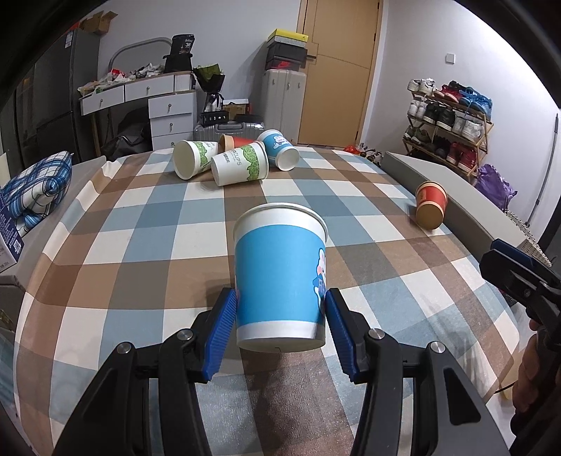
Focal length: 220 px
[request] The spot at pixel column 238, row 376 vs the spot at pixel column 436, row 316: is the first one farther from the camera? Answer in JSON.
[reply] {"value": false}
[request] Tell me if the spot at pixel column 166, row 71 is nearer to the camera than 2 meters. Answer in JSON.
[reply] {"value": true}
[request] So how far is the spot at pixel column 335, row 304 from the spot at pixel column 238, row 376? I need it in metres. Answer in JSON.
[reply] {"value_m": 0.096}
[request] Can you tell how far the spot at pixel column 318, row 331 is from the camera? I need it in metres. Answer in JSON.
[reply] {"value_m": 0.105}
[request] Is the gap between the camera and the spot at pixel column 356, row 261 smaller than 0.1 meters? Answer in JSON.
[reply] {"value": false}
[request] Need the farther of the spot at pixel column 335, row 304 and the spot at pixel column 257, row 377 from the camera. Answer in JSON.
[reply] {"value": "spot at pixel column 257, row 377"}
